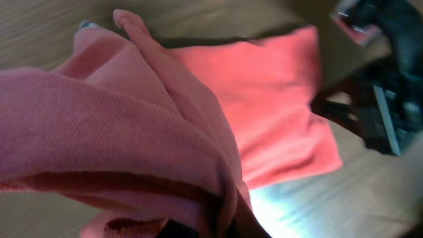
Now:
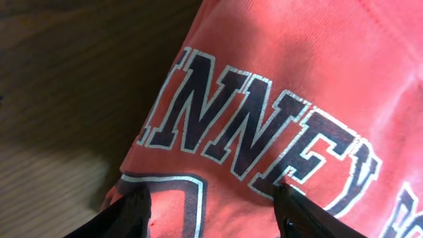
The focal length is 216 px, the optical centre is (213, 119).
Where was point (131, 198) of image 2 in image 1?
on the gripper
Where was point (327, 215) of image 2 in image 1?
on the gripper
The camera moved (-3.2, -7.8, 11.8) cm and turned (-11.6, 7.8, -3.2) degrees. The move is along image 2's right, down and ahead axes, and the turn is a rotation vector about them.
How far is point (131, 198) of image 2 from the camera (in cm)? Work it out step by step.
Same point in image 1: it moves with the camera, so can't triangulate
Estimated depth ~ 7.7 cm
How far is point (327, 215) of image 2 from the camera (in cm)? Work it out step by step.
Same point in image 1: it moves with the camera, so can't triangulate
Estimated depth ~ 6.5 cm
